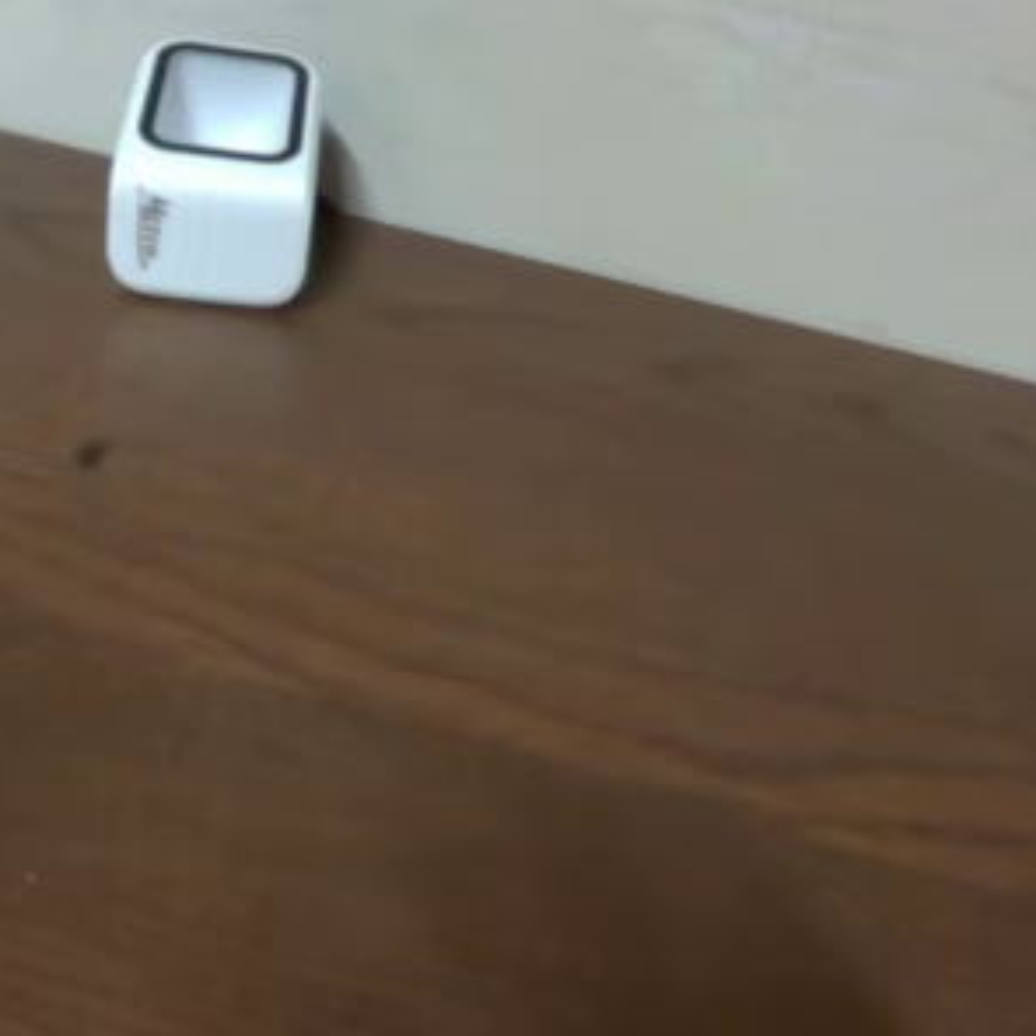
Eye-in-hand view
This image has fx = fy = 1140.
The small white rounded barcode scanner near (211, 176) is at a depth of 48.8 centimeters.
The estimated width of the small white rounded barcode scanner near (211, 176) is 8.6 centimeters.
